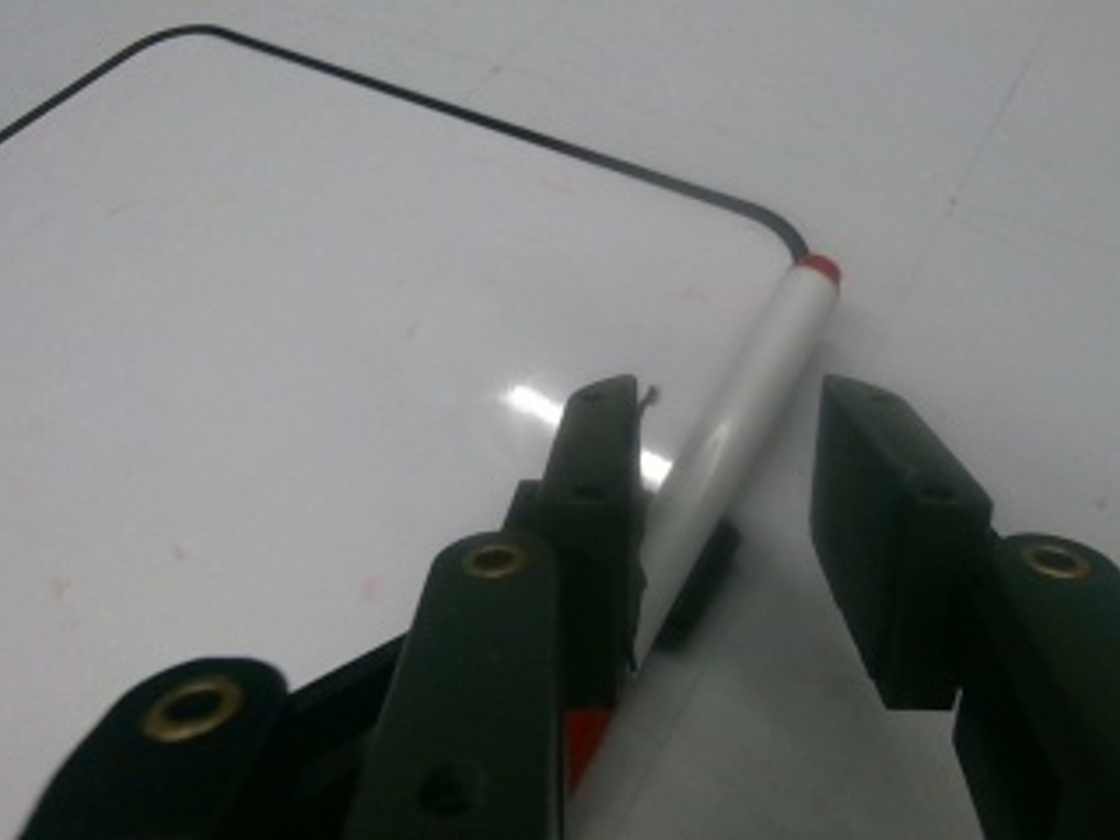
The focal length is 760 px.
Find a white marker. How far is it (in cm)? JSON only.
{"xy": [708, 474], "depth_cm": 11.7}
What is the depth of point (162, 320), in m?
0.15
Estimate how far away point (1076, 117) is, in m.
0.17
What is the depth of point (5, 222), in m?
0.17
